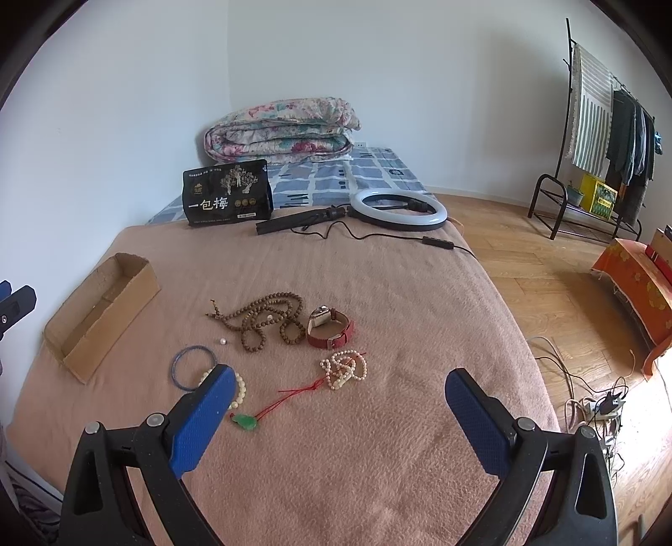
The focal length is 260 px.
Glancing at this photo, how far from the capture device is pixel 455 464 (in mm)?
205

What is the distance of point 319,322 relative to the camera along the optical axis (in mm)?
350

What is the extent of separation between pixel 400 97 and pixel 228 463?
5.905 ft

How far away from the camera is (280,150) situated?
1.065 m

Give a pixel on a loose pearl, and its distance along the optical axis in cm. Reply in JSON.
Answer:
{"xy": [222, 342], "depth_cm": 32.6}

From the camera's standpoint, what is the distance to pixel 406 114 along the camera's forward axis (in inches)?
51.78

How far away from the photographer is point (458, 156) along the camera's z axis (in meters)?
1.476

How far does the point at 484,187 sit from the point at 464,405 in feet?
6.658

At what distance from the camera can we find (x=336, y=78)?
1.171 meters

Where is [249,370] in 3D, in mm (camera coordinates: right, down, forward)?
(-110, 98, 299)

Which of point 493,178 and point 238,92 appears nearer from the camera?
point 238,92

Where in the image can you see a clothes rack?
(566, 126)

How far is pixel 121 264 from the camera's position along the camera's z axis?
1.404 feet

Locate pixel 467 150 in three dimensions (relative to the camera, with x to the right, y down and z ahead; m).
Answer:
(0.904, -0.984, 1.438)

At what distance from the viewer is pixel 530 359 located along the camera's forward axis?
11.80 inches

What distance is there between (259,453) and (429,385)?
0.675 feet

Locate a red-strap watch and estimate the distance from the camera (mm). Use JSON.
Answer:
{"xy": [329, 327], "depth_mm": 351}

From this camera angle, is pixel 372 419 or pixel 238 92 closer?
pixel 372 419

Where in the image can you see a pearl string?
(344, 369)

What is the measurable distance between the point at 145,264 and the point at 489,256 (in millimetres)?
1298

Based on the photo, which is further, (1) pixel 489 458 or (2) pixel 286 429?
(2) pixel 286 429

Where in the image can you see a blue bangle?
(194, 366)
